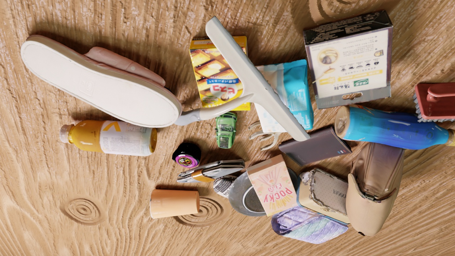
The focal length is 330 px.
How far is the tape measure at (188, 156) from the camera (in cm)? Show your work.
Edges: (172, 155), (201, 154)
True span ≈ 6.4 cm
Apparent span = sqrt((201 - 172)^2 + (155 - 154)^2) = 29 px
Depth = focal length * true span / apparent span = 330 * 6.4 / 29 = 72.8 cm
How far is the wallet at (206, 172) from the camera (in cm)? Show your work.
Edges: (176, 181), (244, 162)
True span ≈ 16.1 cm
Apparent span = sqrt((244 - 176)^2 + (181 - 162)^2) = 71 px
Depth = focal length * true span / apparent span = 330 * 16.1 / 71 = 74.8 cm
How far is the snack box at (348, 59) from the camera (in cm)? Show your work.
Edges: (304, 45), (393, 28)
True span ≈ 13.5 cm
Apparent span = sqrt((393 - 304)^2 + (45 - 28)^2) = 91 px
Depth = focal length * true span / apparent span = 330 * 13.5 / 91 = 49.0 cm
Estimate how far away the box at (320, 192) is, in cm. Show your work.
Edges: (297, 198), (349, 219)
True span ≈ 13.1 cm
Apparent span = sqrt((349 - 297)^2 + (219 - 198)^2) = 56 px
Depth = focal length * true span / apparent span = 330 * 13.1 / 56 = 77.2 cm
